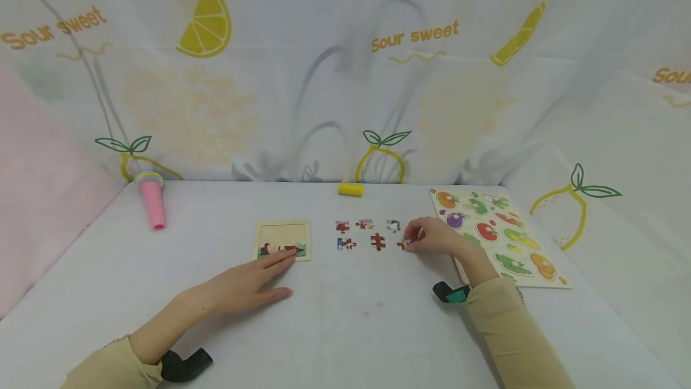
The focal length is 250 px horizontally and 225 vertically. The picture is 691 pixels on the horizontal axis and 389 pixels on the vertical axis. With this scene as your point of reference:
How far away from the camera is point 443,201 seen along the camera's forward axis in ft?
2.07

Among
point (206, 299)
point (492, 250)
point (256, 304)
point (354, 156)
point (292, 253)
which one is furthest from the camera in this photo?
point (354, 156)

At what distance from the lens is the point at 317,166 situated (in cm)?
64.5

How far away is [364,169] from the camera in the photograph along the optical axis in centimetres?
66.3

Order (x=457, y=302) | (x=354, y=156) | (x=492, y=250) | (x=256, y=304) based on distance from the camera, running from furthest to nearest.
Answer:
(x=354, y=156) → (x=492, y=250) → (x=457, y=302) → (x=256, y=304)

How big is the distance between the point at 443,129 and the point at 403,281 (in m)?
0.39

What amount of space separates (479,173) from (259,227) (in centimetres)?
57.4

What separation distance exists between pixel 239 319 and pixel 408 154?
0.51 meters

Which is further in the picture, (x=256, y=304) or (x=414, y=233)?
(x=414, y=233)

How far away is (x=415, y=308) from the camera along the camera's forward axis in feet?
1.40

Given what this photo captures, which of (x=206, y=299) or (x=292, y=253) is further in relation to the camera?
(x=292, y=253)

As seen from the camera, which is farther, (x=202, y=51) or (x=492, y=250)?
(x=492, y=250)

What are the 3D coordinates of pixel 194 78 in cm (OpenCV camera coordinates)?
(-28.5, -23.3, 46.0)

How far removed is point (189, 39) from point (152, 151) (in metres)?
0.28

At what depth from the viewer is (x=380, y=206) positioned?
613 millimetres

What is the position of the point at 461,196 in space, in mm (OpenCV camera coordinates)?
(279, 7, 647)

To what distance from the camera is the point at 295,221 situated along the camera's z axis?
54.6cm

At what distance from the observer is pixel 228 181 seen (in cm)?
63.1

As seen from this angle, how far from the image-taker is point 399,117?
56.1cm

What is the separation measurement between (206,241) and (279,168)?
243 millimetres

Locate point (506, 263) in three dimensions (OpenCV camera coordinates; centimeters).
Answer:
(30.6, 15.1, 50.5)

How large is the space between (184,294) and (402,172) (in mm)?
532

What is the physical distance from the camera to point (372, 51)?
0.47 m
